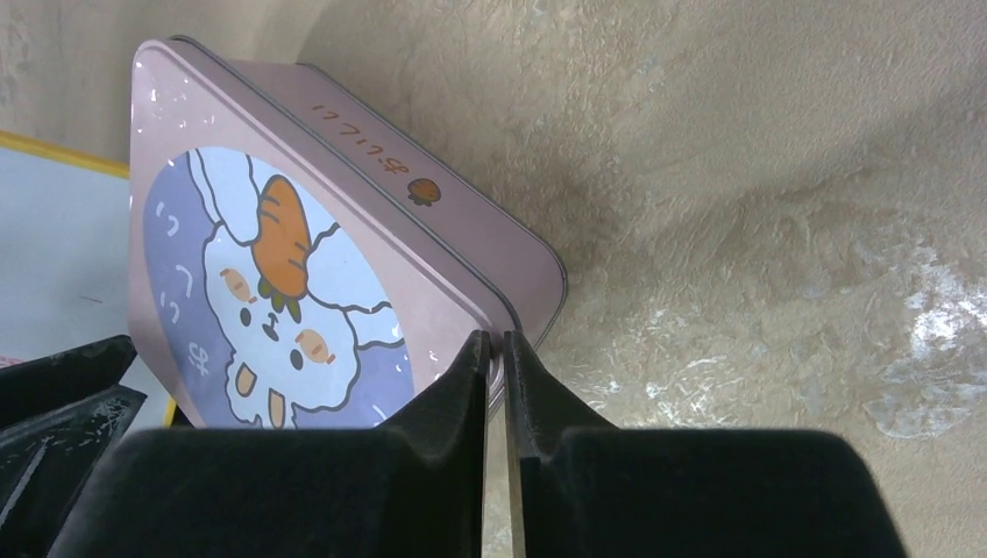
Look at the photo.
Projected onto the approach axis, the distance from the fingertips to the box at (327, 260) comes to 3.4 cm.
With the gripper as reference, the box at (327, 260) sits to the left.
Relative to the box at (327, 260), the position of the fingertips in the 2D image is lower.
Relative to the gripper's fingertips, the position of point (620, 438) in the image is lower.
